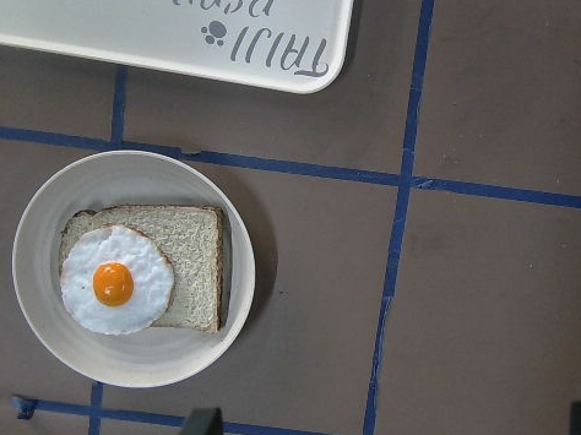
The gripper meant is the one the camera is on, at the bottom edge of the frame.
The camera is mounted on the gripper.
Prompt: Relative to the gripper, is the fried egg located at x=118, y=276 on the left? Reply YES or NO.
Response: YES.

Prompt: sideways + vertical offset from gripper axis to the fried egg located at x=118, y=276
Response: Left: 20 cm, down: 3 cm.

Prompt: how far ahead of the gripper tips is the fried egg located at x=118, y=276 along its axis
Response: 29 cm.

